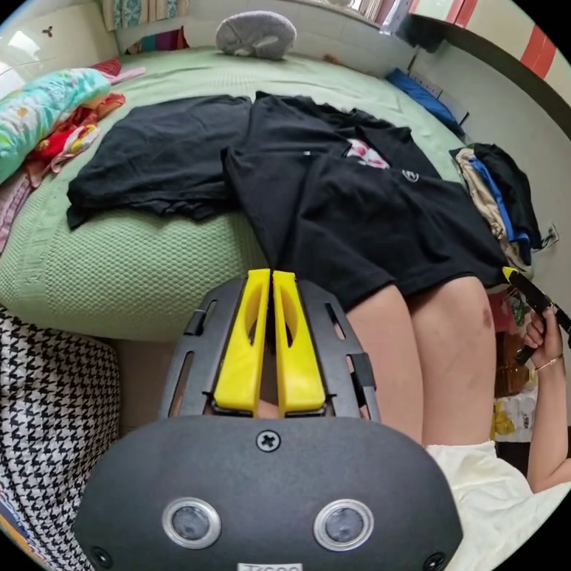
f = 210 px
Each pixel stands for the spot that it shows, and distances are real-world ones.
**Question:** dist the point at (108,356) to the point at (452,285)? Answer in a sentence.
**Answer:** The estimated distance from the point at (452,285) to the point at (108,356) is 919 millimeters.

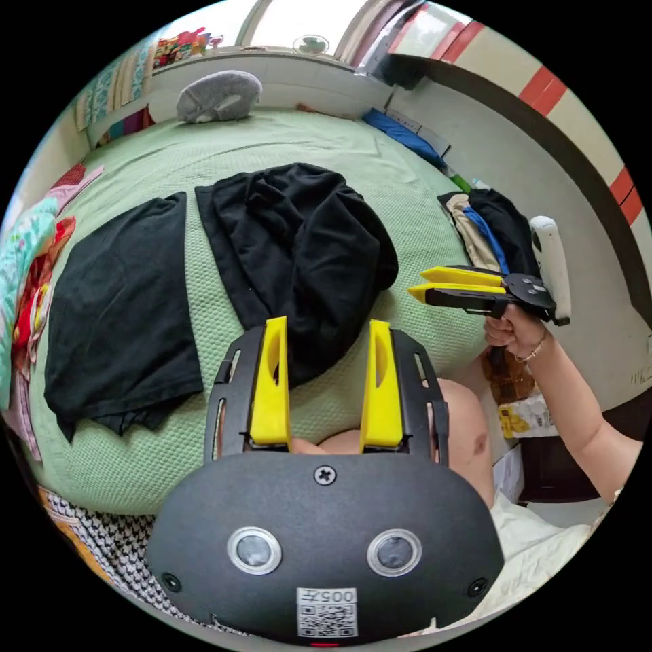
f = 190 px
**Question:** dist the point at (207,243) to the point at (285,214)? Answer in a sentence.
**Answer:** The estimated distance from the point at (285,214) to the point at (207,243) is 141 millimeters.

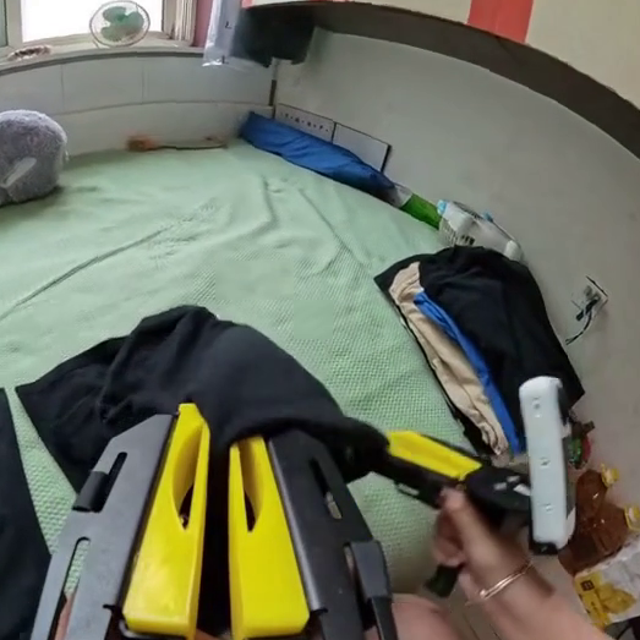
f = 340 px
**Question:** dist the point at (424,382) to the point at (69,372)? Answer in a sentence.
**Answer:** The estimated distance from the point at (69,372) to the point at (424,382) is 615 millimeters.

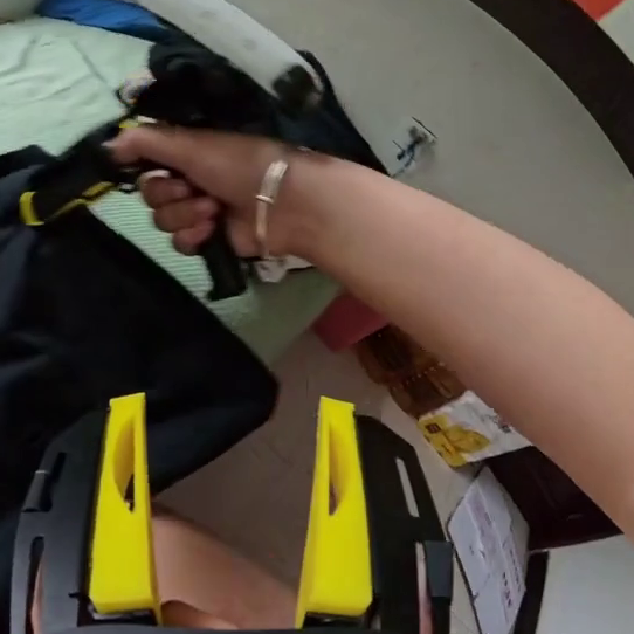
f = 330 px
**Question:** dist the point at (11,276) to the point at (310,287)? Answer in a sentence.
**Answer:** The estimated distance from the point at (310,287) to the point at (11,276) is 417 millimeters.

